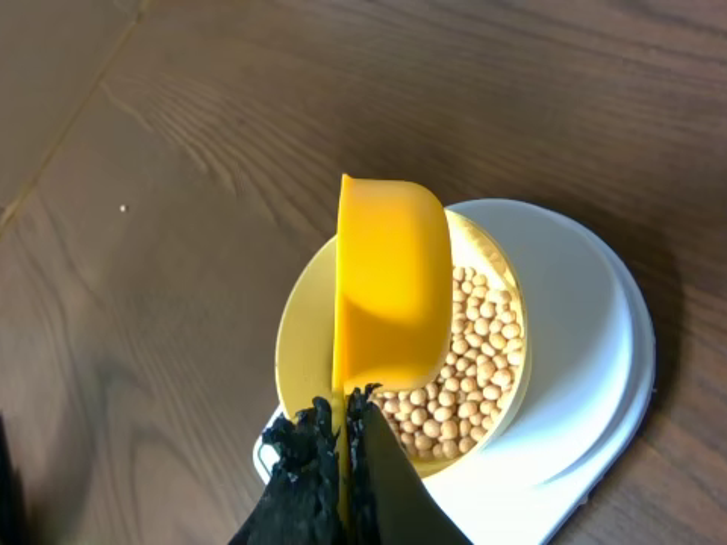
1. Work out how far point (632, 460) is from the camera's viewpoint. Tell me briefly.
21.8 centimeters or so.
2. how far away is point (677, 348) from the camera in this shot
Tell me briefly.
Close to 22.4 centimeters.
3. what is distance of point (661, 183) to the camera
Tell me briefly.
25.2 centimeters.
4. How far back from the lens is point (290, 144)? Tell me briefly.
About 42.5 centimeters from the camera.
5. Report the depth value at point (252, 189). Answer in a sentence.
I'd estimate 43.2 centimeters.
